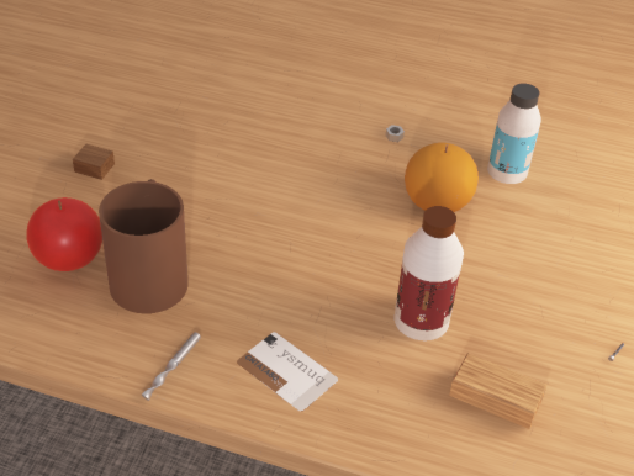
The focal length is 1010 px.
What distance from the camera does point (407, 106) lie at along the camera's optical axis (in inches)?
50.75

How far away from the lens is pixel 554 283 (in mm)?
1075

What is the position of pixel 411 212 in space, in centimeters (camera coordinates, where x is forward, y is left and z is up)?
(114.4, -10.6, 2.8)

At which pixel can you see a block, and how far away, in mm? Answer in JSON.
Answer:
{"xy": [497, 390], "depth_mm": 936}

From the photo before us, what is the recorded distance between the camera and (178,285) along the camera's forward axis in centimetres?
101.3

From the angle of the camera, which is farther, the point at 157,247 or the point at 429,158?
the point at 429,158

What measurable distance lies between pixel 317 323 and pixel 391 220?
17.8 centimetres

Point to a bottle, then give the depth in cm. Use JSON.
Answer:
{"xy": [516, 136], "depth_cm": 114.1}

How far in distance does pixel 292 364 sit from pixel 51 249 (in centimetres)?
26.8

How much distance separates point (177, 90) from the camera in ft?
4.238

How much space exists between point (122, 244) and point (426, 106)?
498 mm

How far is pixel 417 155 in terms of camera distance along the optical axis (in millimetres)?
1116

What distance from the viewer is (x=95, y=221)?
103.0 centimetres

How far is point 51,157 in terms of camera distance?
118.5cm

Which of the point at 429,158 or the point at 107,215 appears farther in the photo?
the point at 429,158

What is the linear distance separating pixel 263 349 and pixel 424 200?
0.256 metres

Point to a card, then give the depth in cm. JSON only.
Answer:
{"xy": [288, 371], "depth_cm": 97.0}

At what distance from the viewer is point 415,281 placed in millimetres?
958

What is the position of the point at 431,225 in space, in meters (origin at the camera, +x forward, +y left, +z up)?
(0.922, -0.103, 0.012)
